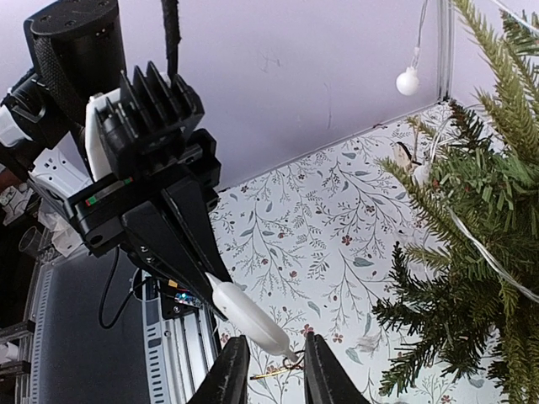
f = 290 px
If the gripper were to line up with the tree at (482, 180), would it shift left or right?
I'd say right.
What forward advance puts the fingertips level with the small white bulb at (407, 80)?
The small white bulb at (407, 80) is 10.9 cm ahead.
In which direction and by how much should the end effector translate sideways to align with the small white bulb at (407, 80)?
Around 8.4 cm right.
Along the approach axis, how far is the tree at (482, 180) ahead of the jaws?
I'd say 2.4 cm.
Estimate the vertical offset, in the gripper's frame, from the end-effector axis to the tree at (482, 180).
The gripper's vertical error to the tree at (482, 180), expressed in its own frame, is 5.5 cm up.
